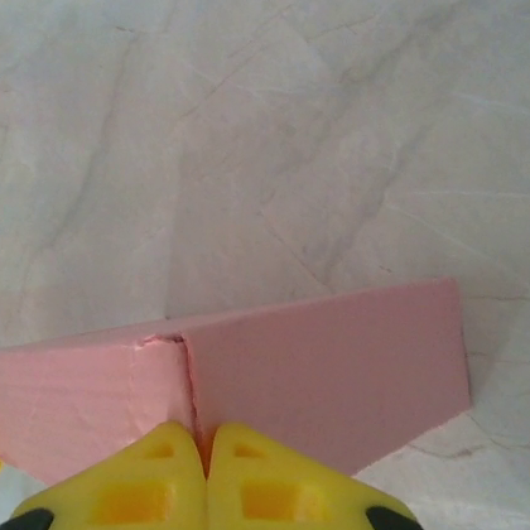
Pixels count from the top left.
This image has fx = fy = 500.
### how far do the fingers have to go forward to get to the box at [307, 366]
1.9 centimetres.

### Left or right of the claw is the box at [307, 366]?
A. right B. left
A.

